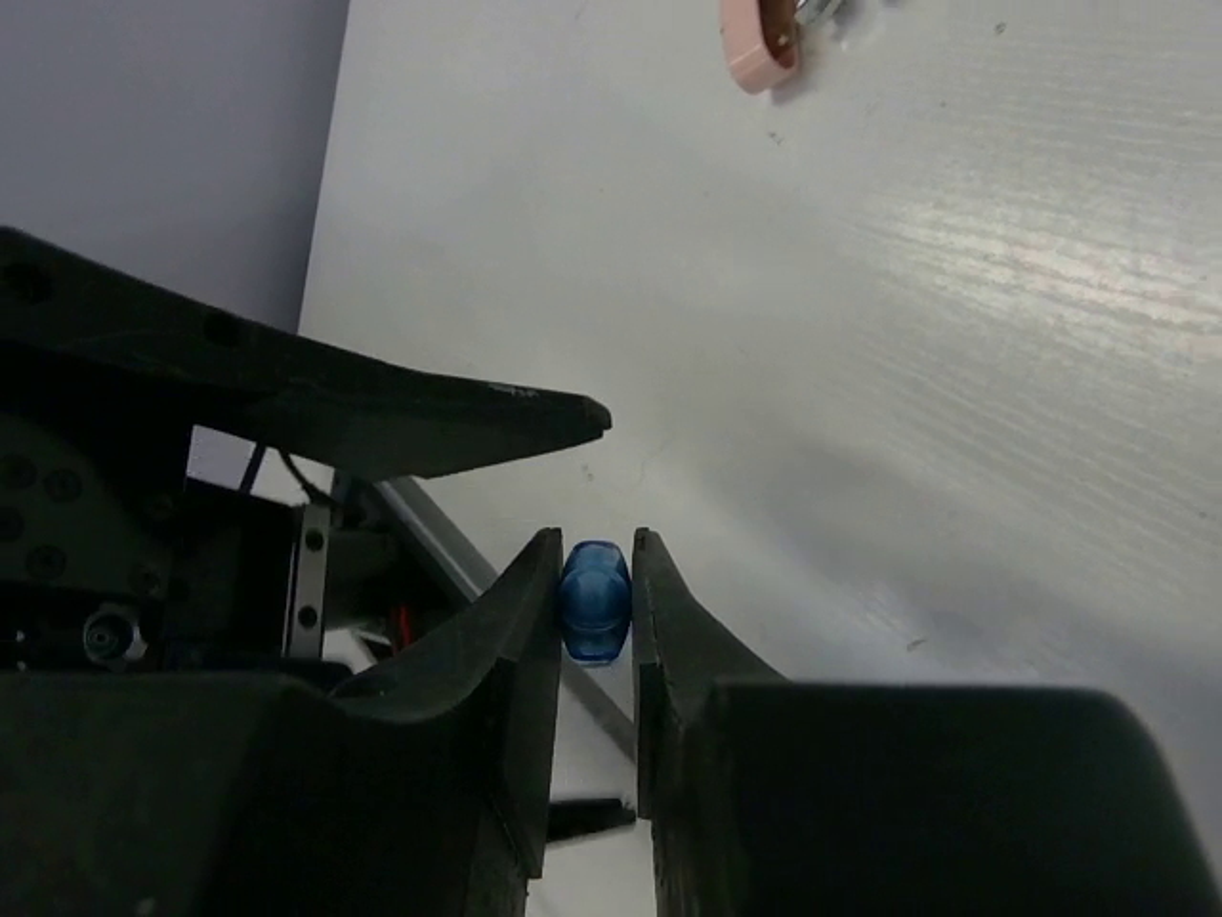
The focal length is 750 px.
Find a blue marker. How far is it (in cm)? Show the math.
Position in the image: (596, 602)
Edges: (594, 541), (594, 665)
Size in the image = 665 - 541 = 124 px
True size ~ 2.1 cm
Depth = focal length * true size / size in the image = 750 * 2.1 / 124 = 12.7 cm
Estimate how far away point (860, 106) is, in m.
0.238
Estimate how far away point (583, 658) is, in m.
0.129
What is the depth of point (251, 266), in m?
0.616
